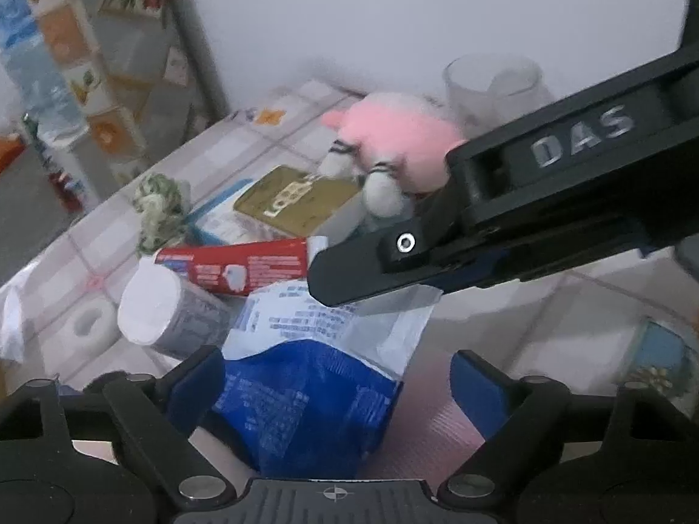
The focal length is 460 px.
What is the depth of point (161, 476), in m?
0.06
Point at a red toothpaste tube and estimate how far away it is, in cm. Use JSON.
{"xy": [239, 268], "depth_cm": 26.4}
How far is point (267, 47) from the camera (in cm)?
56.9
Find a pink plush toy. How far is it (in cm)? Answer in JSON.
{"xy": [394, 134], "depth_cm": 29.6}
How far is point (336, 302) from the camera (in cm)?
12.6
